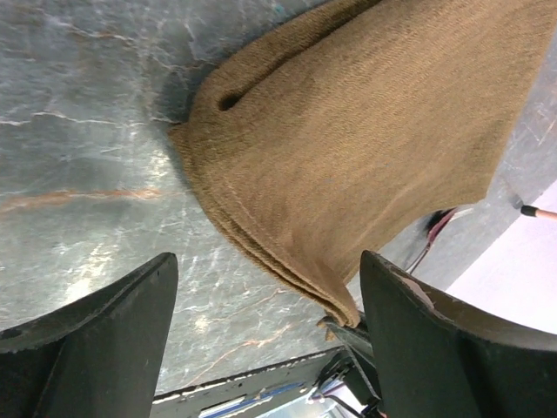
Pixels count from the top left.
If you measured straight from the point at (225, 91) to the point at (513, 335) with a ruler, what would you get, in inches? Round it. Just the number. 4
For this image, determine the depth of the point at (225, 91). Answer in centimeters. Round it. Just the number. 13
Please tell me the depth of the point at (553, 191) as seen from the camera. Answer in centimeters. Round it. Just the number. 77
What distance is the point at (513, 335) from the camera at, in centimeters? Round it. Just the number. 7
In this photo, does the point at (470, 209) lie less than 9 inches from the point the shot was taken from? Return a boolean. false
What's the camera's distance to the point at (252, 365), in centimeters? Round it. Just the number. 36
